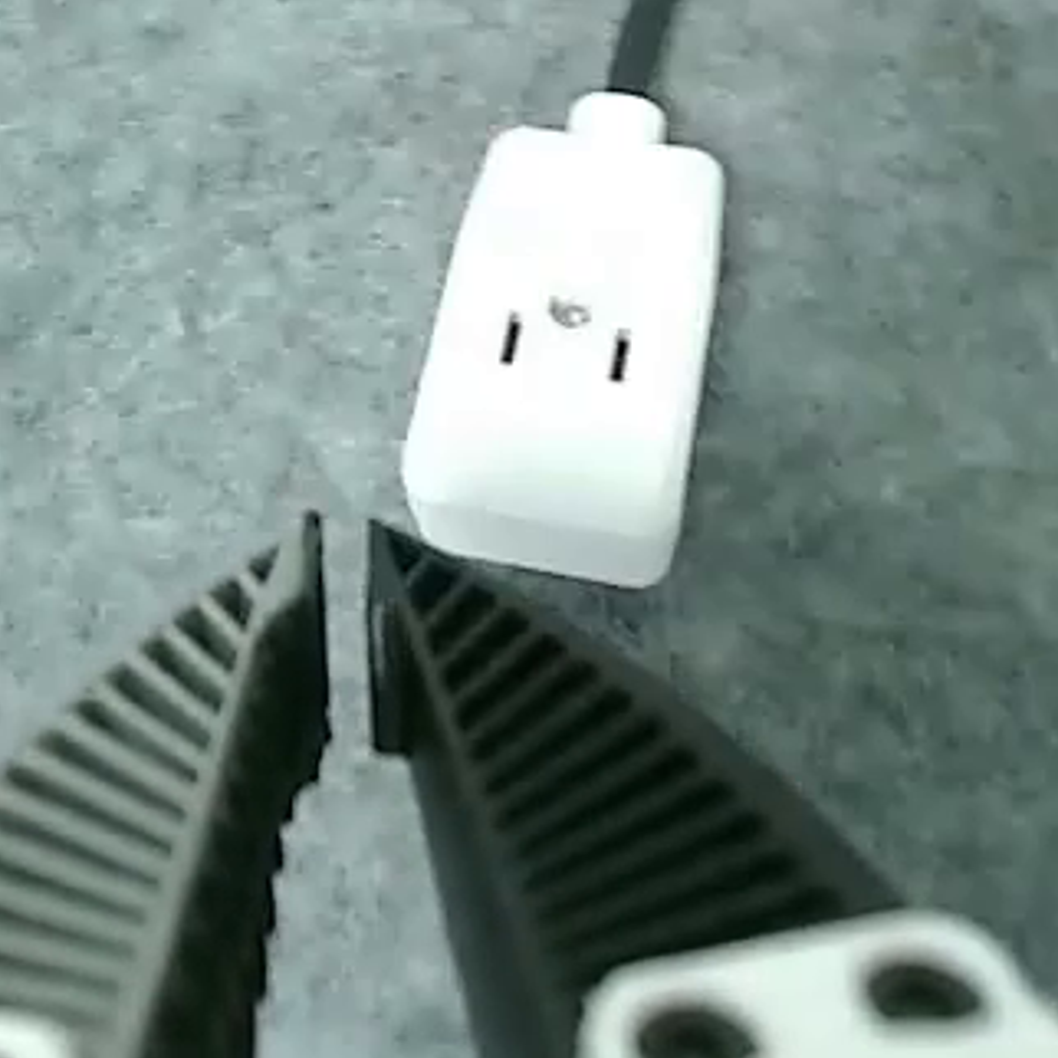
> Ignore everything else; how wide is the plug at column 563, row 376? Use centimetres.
2.9cm
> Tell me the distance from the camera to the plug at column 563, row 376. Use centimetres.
15.7cm
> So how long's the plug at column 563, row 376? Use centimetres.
5.7cm
